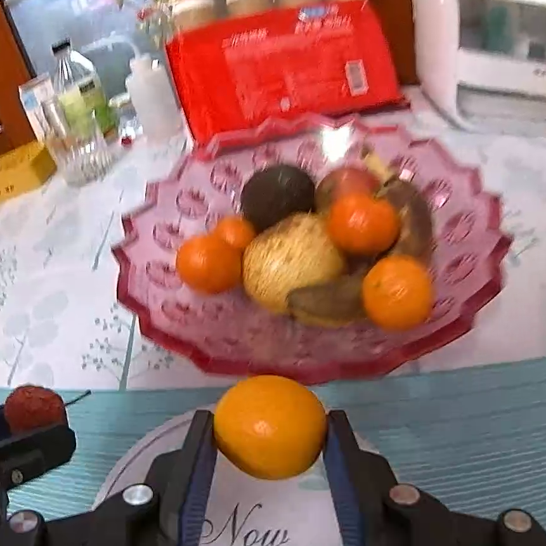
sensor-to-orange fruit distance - 0.104 m
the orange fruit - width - 0.033 m
